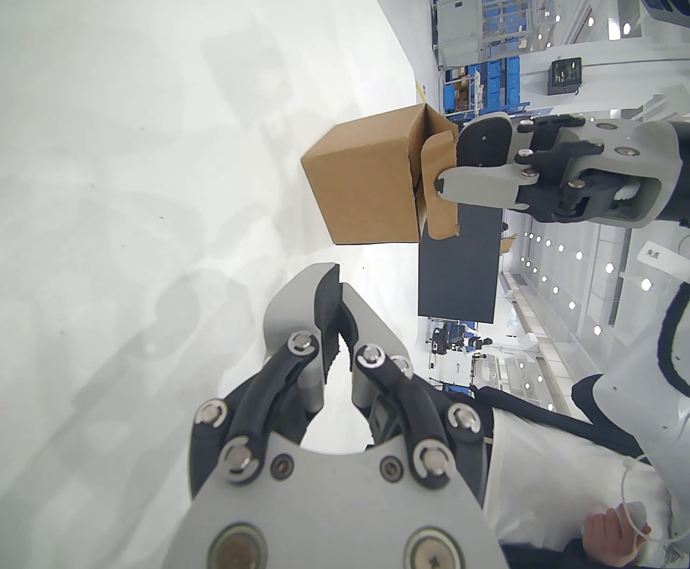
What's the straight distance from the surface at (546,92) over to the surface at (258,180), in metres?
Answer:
7.365 m.
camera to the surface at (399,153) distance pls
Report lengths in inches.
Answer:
6.9 in.
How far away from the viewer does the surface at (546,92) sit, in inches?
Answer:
187.1 in.
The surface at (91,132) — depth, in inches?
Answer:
3.4 in.
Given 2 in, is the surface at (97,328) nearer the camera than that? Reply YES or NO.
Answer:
NO.
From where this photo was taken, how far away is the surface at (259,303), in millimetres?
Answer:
169 mm.
